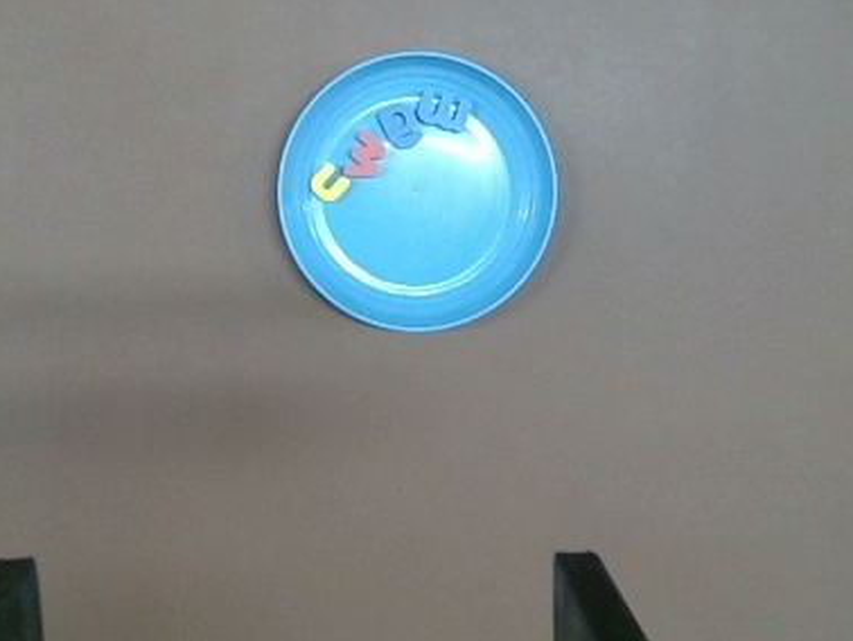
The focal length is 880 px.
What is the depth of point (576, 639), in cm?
13.4
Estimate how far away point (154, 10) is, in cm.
63.3
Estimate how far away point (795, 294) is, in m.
0.64
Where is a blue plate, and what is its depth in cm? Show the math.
Position in the image: (432, 226)
Opposite edges: (276, 191), (558, 191)
Size in pixels = 558 - 276 = 282 px
Real size: about 19.9 cm
Depth = focal length * real size / size in pixels = 880 * 19.9 / 282 = 62.1 cm
